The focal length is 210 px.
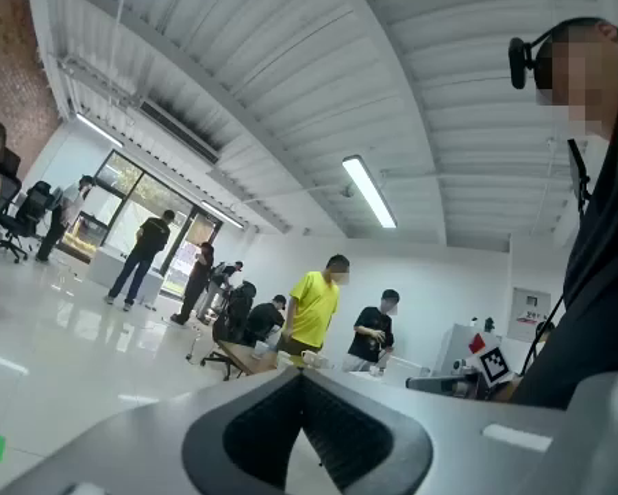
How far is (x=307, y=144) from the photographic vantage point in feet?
7.984

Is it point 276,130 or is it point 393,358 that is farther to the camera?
point 276,130

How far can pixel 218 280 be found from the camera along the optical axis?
4402 mm

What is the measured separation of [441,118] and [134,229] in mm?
5948

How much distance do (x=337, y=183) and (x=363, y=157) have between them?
684mm

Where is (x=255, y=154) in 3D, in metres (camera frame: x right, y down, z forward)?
(-0.792, -1.419, 2.943)

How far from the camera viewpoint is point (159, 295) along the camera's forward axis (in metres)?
4.425

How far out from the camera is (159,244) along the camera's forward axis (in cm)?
275.8

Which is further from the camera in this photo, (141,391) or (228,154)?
(228,154)

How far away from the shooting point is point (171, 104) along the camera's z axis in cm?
232.6

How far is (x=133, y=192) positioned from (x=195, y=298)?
3228 millimetres

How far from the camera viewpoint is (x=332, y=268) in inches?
81.15

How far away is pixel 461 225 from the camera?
255.7 cm

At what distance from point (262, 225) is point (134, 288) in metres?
3.620

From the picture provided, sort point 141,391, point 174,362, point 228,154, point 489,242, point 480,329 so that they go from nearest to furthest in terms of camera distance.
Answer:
point 141,391 < point 480,329 < point 174,362 < point 489,242 < point 228,154

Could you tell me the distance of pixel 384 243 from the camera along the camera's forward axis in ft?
11.174

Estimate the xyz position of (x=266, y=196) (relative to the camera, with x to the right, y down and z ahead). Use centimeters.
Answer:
(-78.9, -95.8, 378.4)

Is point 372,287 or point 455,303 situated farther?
point 372,287

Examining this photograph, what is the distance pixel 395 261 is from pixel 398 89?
7.858 feet

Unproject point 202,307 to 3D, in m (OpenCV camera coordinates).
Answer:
(-2.439, 1.359, 4.240)

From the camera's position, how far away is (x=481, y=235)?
248.7 cm

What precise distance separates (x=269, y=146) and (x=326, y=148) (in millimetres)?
713

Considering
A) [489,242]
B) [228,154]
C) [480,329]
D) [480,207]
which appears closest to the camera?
[480,329]
